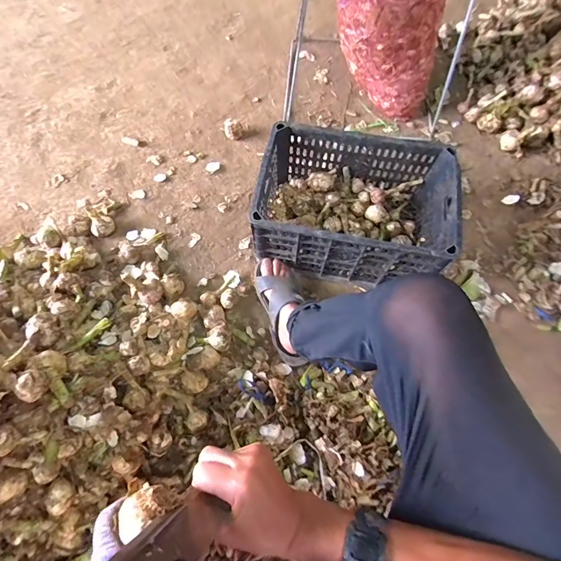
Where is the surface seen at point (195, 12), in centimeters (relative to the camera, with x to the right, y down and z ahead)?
(-34.1, -106.4, 131.6)

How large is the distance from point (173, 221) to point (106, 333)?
367mm

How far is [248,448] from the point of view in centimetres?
35.8

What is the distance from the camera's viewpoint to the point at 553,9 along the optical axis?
1.09 meters

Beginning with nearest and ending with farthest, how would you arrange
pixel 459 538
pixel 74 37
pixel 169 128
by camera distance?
1. pixel 459 538
2. pixel 169 128
3. pixel 74 37

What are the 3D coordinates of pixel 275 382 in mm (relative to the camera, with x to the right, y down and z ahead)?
(-12, 228, 748)

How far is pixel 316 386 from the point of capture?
0.78 m

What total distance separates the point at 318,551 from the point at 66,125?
1336mm

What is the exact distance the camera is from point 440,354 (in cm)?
31.9

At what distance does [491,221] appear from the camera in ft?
3.27

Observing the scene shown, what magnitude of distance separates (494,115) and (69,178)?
134.0 cm

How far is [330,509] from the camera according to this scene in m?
0.35

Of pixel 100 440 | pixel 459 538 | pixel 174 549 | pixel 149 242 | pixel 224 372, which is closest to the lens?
pixel 174 549

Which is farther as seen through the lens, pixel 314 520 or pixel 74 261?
pixel 74 261

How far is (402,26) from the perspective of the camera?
0.85 meters

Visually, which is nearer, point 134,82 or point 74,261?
point 74,261

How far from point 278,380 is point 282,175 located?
54.6cm

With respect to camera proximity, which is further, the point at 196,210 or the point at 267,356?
the point at 196,210

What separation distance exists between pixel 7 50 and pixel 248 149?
1084 millimetres

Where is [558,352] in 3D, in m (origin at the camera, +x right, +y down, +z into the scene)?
(0.718, 0.186, 0.887)

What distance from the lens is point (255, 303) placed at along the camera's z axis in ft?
2.81

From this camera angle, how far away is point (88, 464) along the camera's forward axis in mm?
609

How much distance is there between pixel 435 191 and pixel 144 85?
103.5 cm
